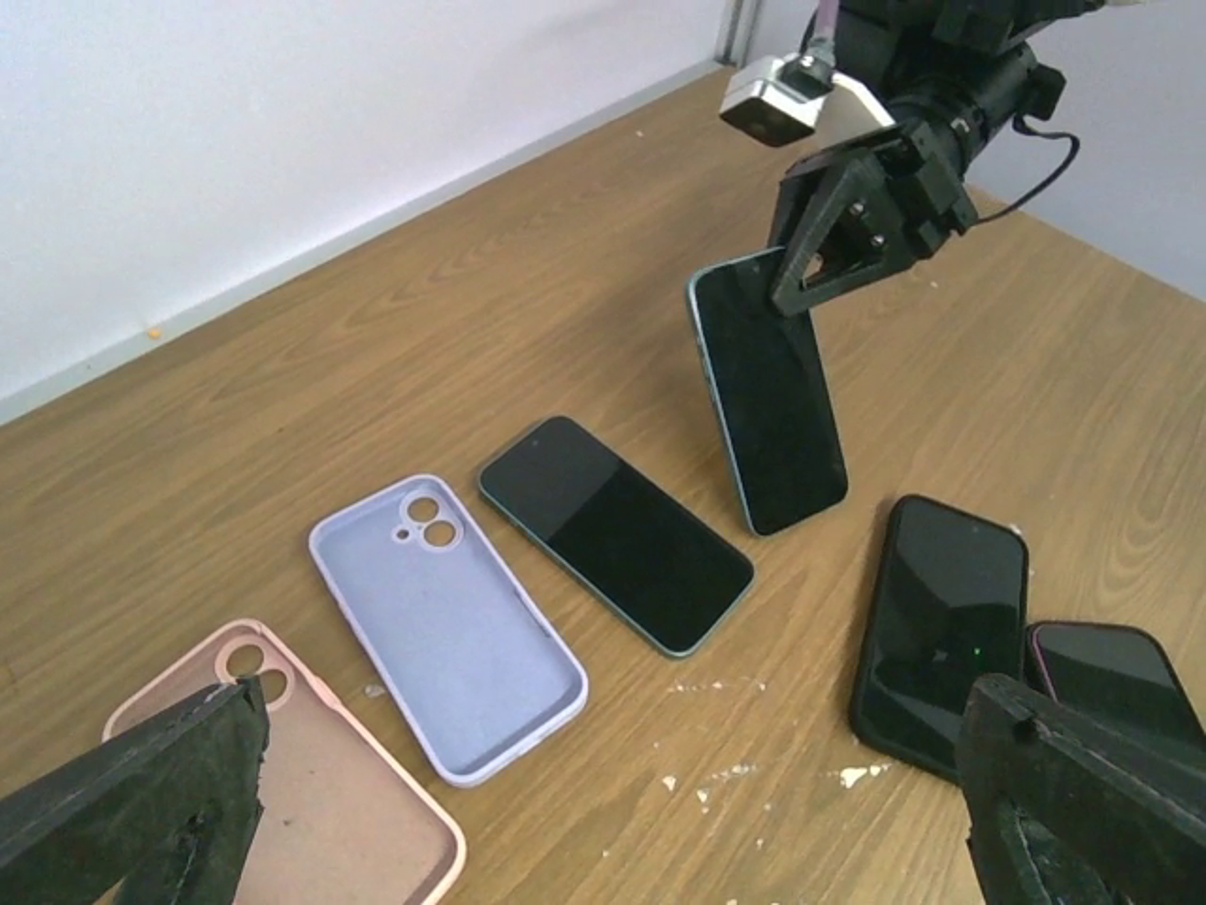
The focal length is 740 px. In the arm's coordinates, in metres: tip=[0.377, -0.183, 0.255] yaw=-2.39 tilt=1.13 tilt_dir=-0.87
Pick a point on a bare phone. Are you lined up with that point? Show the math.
Bare phone: at (948, 602)
Going straight down, the gripper lands: below the image
Offset right in the image ≈ 0.204 m
Offset up in the image ≈ 0.147 m
Image right, in the arm's axes = (cos(yaw), sin(yaw)) = (cos(-2.39), sin(-2.39)) = (-0.731, -0.683)
Image up, in the arm's axes = (-sin(yaw), cos(yaw)) = (0.683, -0.731)
Move = offset right × image right + offset up × image up = 0.204 × (-0.731, -0.683) + 0.147 × (0.683, -0.731) = (-0.049, -0.247) m
New position = tip + move = (0.377, -0.183) + (-0.049, -0.247) = (0.328, -0.430) m
Length of the move = √((-0.049)² + (-0.247)²) = 0.252 m
Lined up (within 0.02 m)? 0.252 ≥ 0.02, so no
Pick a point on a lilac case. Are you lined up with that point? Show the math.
Lilac case: at (483, 679)
Going straight down, the gripper lands: below the image
Offset right in the image ≈ -0.030 m
Offset up in the image ≈ 0.101 m
Image right, in the arm's axes = (cos(yaw), sin(yaw)) = (cos(-2.39), sin(-2.39)) = (-0.731, -0.683)
Image up, in the arm's axes = (-sin(yaw), cos(yaw)) = (0.683, -0.731)
Move = offset right × image right + offset up × image up = -0.030 × (-0.731, -0.683) + 0.101 × (0.683, -0.731) = (0.091, -0.053) m
New position = tip + move = (0.377, -0.183) + (0.091, -0.053) = (0.468, -0.236) m
Length of the move = √(0.091² + (-0.053)²) = 0.105 m
Lined up (within 0.02 m)? 0.105 ≥ 0.02, so no
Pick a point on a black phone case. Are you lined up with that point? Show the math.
Black phone case: at (907, 500)
Going straight down, the gripper lands: below the image
Offset right in the image ≈ 0.199 m
Offset up in the image ≈ 0.210 m
Image right, in the arm's axes = (cos(yaw), sin(yaw)) = (cos(-2.39), sin(-2.39)) = (-0.731, -0.683)
Image up, in the arm's axes = (-sin(yaw), cos(yaw)) = (0.683, -0.731)
Move = offset right × image right + offset up × image up = 0.199 × (-0.731, -0.683) + 0.210 × (0.683, -0.731) = (-0.002, -0.289) m
New position = tip + move = (0.377, -0.183) + (-0.002, -0.289) = (0.375, -0.472) m
Length of the move = √((-0.002)² + (-0.289)²) = 0.289 m
Lined up (within 0.02 m)? 0.289 ≥ 0.02, so no
